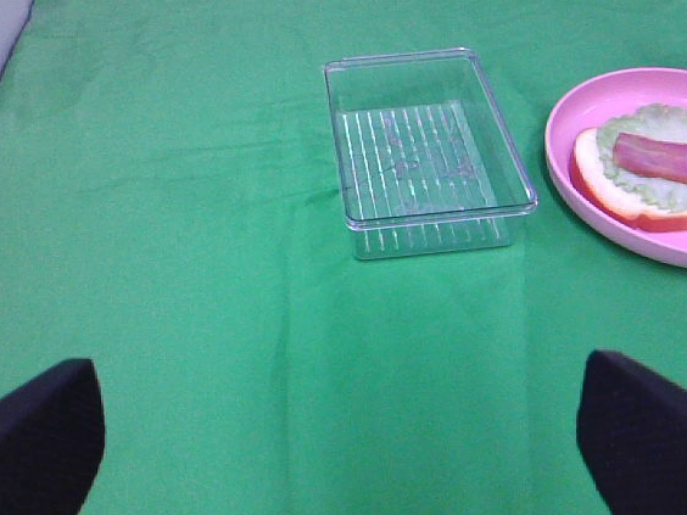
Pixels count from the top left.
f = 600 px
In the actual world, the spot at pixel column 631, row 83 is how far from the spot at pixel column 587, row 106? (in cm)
4.6

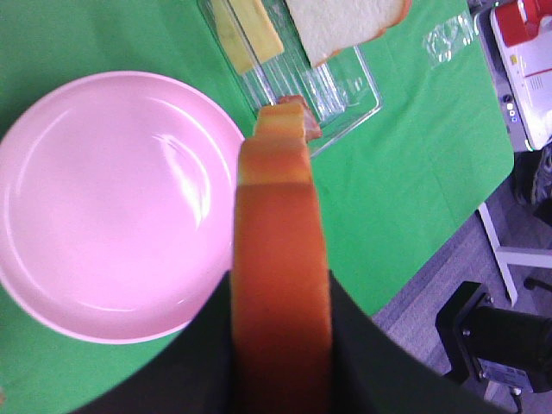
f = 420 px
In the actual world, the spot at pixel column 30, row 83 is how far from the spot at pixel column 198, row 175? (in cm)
14.5

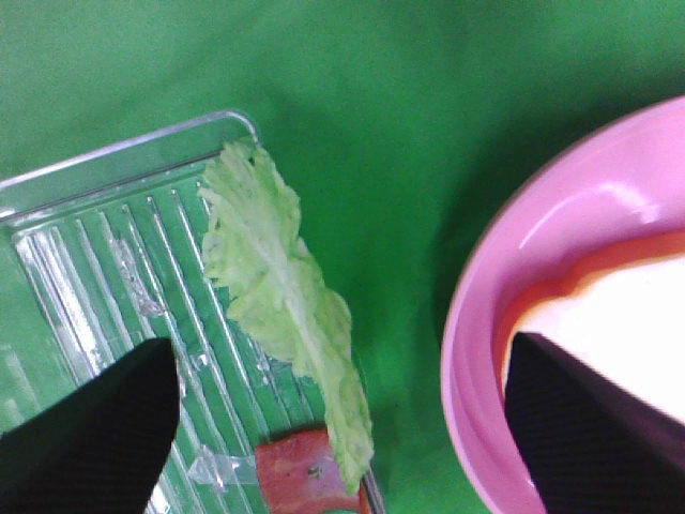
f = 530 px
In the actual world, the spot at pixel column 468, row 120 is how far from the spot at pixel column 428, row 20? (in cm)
4.1

